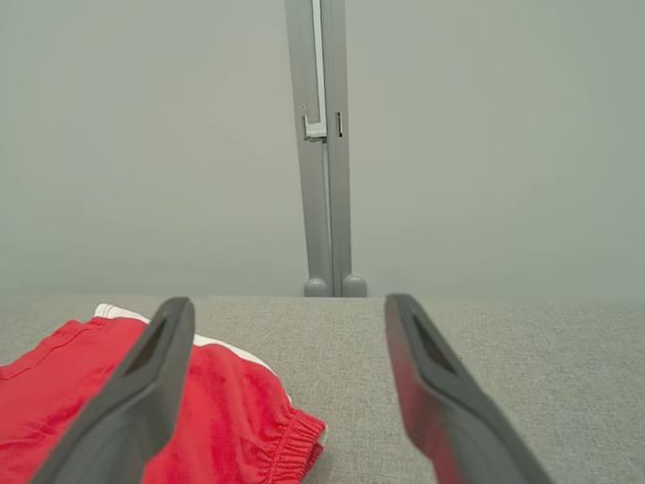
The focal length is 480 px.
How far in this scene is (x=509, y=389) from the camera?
1.084 feet

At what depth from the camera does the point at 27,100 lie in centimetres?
69.7

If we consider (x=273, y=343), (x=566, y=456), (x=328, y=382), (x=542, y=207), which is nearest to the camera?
(x=566, y=456)

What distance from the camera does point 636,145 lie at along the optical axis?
2.150ft

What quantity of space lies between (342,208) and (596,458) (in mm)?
501

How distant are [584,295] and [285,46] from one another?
55.2 cm

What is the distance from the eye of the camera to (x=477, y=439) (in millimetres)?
72

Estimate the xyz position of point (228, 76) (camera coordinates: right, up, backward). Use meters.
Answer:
(-0.128, 0.226, -0.663)

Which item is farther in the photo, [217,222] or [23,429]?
[217,222]

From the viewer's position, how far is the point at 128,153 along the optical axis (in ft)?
2.352

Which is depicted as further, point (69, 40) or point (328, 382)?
point (69, 40)

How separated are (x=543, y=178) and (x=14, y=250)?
0.852 metres

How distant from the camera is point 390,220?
72.9 cm

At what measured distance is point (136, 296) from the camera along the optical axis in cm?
51.6

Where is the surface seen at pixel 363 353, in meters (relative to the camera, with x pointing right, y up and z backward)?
(0.032, -0.087, -0.374)

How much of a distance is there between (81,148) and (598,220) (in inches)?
29.63

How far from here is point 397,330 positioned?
0.317 ft

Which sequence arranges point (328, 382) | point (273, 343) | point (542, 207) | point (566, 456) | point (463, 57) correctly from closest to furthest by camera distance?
point (566, 456) < point (328, 382) < point (273, 343) < point (463, 57) < point (542, 207)

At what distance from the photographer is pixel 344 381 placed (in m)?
0.341

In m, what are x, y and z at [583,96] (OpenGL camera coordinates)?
(0.323, 0.179, -0.640)

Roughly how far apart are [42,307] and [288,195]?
369 millimetres

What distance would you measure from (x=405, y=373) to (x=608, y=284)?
75.3 cm

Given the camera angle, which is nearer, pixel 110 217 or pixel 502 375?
pixel 502 375
